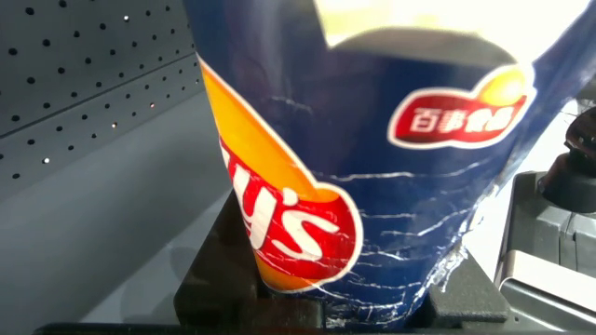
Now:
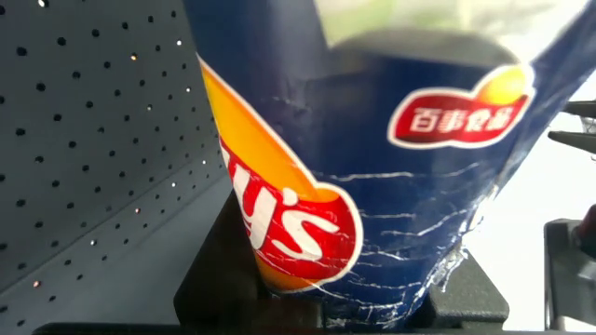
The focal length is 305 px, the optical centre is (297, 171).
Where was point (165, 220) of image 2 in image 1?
[136, 125]
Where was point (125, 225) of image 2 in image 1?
[92, 120]
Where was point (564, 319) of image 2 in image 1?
[516, 253]
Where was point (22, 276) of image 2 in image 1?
out of view
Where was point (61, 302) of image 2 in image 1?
[25, 184]
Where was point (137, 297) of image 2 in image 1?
[100, 186]
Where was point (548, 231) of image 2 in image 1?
[517, 181]
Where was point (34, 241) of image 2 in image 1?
out of view
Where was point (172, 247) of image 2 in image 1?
[141, 149]
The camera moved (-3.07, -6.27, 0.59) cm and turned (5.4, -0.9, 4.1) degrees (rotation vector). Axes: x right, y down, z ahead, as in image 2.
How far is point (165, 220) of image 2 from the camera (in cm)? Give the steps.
Same point in image 1: (136, 125)
Lens distortion: small
Without the rotation = (136, 125) rotated by (-5.4, 0.9, -4.1) degrees = (142, 166)
Parallax in y = 166 - 220 = -54 px
Pixels from centre = 166 - 171 = -5 px
Depth = (focal length * move down - pixels from centre * move ahead) / parallax = (305 * (-6.27) - (-5) * 0.59) / (-54) = (-1912.35 - (-2.95)) / (-54) = -1909.4 / (-54) = 35.4 cm
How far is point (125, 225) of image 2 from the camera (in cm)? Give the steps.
Same point in image 1: (92, 120)
Lens distortion: small
Without the rotation = (92, 120) rotated by (-5.4, 0.9, -4.1) degrees = (99, 164)
Parallax in y = 164 - 225 = -61 px
Pixels from centre = 164 - 171 = -7 px
Depth = (focal length * move down - pixels from centre * move ahead) / parallax = (305 * (-6.27) - (-7) * 0.59) / (-61) = (-1912.35 - (-4.13)) / (-61) = -1908.22 / (-61) = 31.3 cm
